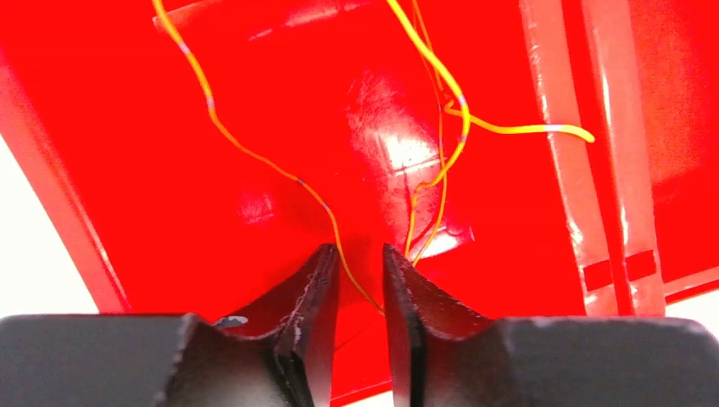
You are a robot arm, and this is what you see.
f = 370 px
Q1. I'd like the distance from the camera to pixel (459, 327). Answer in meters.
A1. 0.070 m.

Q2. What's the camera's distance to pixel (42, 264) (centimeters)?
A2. Close to 16.1 cm.

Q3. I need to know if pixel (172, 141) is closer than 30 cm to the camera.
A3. yes

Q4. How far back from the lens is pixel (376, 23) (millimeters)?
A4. About 142 mm from the camera.

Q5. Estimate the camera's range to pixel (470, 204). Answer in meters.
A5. It's roughly 0.156 m from the lens.

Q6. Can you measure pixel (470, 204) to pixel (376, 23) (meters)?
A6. Straight line: 0.082 m.

